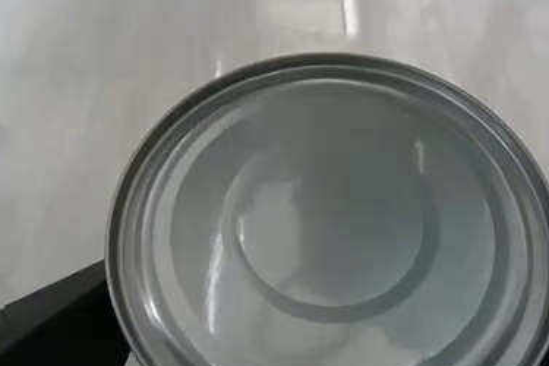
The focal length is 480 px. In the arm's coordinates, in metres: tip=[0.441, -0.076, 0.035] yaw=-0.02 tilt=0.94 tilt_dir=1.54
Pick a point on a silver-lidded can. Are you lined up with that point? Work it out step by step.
Silver-lidded can: pixel (335, 249)
Where the gripper would land if lowered vertically: (327, 269)
Offset right in the image ≈ -0.001 m
Offset up in the image ≈ -0.009 m, ignoring height (the point only appears above the landing spot because of the viewpoint)
Image right, in the arm's axes = (cos(yaw), sin(yaw)) = (cos(-0.02), sin(-0.02)) = (1.000, -0.020)
Image up, in the arm's axes = (-sin(yaw), cos(yaw)) = (0.020, 1.000)
Move = offset right * image right + offset up * image up = -0.001 * (1.000, -0.020) + (-0.009) * (0.020, 1.000) = (-0.001, -0.009) m
New position = tip + move = (0.441, -0.076) + (-0.001, -0.009) = (0.440, -0.085) m
Distance to move = sqrt((-0.001)^2 + (-0.009)^2) = 0.009 m
Lined up (within 0.02 m)? 0.009 < 0.02, so yes
